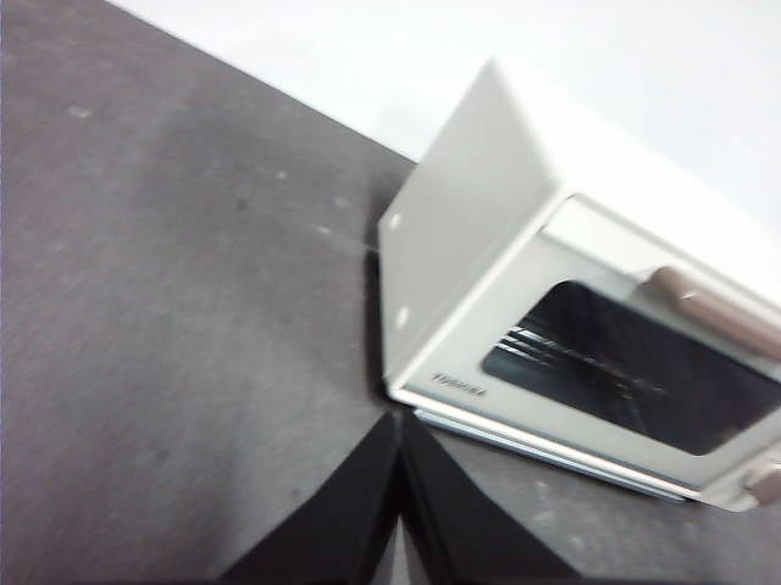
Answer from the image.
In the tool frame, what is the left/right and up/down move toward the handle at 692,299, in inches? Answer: Right by 5.9 inches and down by 1.3 inches.
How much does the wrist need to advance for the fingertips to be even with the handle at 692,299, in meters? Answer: 0.164 meters.
